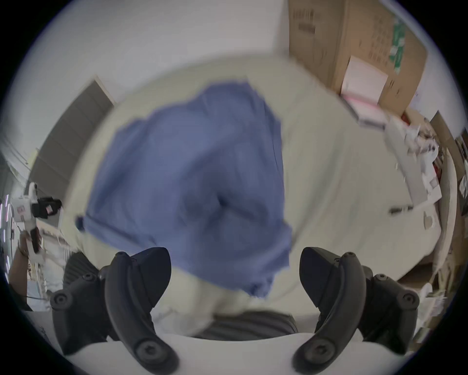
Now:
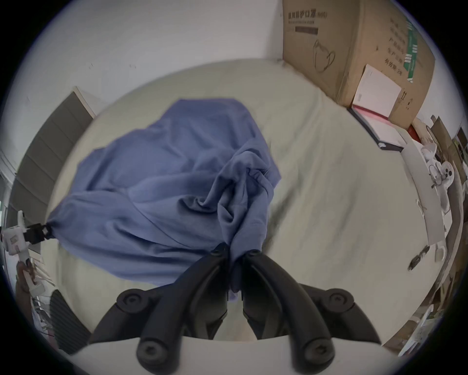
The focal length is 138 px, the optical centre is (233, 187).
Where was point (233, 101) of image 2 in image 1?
[248, 85]
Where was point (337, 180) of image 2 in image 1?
[316, 132]
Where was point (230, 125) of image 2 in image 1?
[246, 100]
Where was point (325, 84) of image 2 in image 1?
[320, 73]
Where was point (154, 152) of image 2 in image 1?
[193, 116]
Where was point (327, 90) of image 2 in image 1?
[321, 78]
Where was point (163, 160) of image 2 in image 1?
[201, 120]
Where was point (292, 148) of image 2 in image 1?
[286, 114]
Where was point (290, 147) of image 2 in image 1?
[285, 113]
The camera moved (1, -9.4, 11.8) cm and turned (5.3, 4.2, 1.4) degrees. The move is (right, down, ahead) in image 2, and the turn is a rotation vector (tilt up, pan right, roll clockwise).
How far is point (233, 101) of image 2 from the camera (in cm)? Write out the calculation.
Same point in image 1: (248, 85)
Lens distortion: too large to triangulate
Depth by eye ≈ 26.6 cm
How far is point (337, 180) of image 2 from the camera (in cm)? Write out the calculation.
Same point in image 1: (316, 132)
Lens distortion: too large to triangulate
Depth by eye ≈ 17.0 cm
